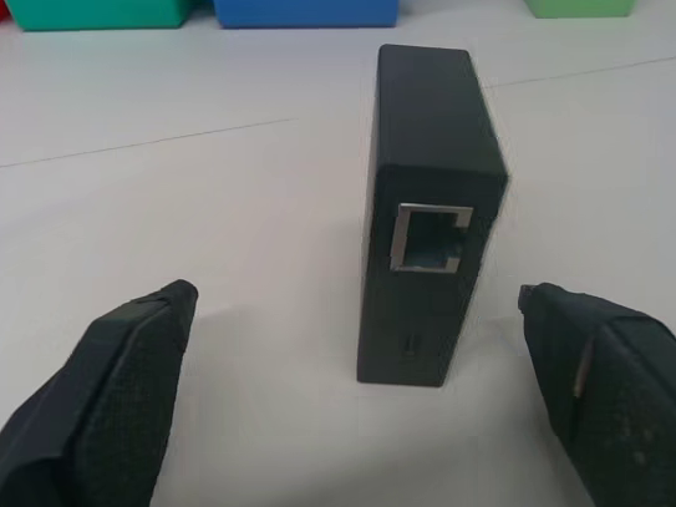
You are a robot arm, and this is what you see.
How long would a straight line from point (242, 25) to point (382, 407) be, in centimetres?
25.6cm
Could you work out the distance between point (81, 29) and point (492, 401), in centimetres?
32.0cm
Tell me the distance from the camera to point (242, 25). I need it in centimetres.
28.7cm
distance from camera to point (81, 29), in centimetres?
29.6cm
how far away is point (93, 329) from point (466, 69)
I need it in centimetres.
8.4cm
Need to know if point (456, 355) is further from the camera than point (93, 329).
yes
So how far away from us is point (382, 407) in this picture, in centimetres?
10.6cm
What depth would a depth sensor at the camera report for point (492, 401), in centimetres?
10.6cm
